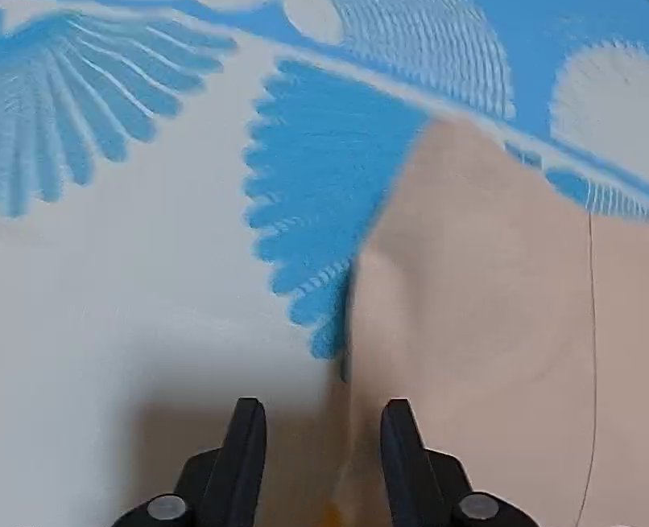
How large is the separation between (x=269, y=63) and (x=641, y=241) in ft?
0.67

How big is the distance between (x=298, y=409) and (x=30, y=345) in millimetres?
106

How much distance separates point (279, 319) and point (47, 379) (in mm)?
92

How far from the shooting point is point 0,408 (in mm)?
153

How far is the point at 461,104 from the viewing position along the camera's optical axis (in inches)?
9.27

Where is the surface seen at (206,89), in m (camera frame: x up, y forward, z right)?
(0.081, 0.216, -0.054)

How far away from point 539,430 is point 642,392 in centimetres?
6.1

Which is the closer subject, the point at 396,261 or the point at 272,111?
the point at 396,261

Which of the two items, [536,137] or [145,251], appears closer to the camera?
[145,251]

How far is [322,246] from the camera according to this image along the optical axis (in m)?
0.20

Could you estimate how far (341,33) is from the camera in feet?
0.79

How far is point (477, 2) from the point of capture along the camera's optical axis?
0.895ft

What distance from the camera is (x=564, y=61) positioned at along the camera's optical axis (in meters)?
0.27

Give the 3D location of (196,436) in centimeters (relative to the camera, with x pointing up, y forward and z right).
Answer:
(-6.1, 16.3, -4.5)

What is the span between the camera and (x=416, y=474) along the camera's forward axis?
0.09 m

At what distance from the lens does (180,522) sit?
71 mm

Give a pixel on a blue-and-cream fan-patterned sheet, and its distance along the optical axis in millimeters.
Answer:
(20, 116), 198 millimeters

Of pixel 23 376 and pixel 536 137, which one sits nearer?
pixel 23 376
